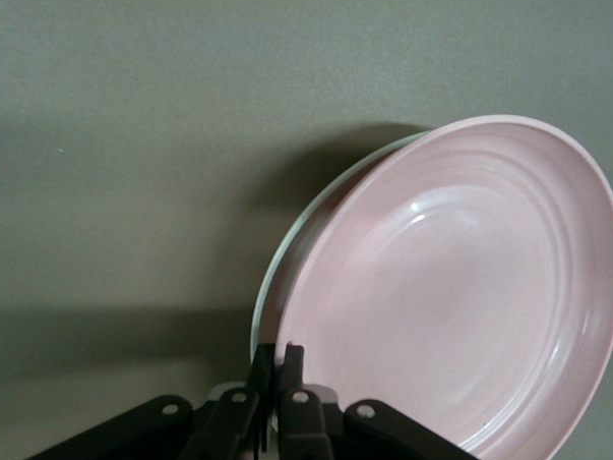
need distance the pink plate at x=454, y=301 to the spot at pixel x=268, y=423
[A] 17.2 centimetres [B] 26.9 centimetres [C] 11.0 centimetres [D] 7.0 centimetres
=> C
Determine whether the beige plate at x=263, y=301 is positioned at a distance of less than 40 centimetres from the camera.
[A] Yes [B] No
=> A
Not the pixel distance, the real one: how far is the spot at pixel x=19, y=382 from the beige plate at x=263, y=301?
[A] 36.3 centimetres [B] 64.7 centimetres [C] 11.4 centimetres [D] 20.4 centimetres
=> C
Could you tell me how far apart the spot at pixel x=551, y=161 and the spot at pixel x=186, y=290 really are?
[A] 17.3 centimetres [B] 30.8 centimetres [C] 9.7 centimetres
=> A
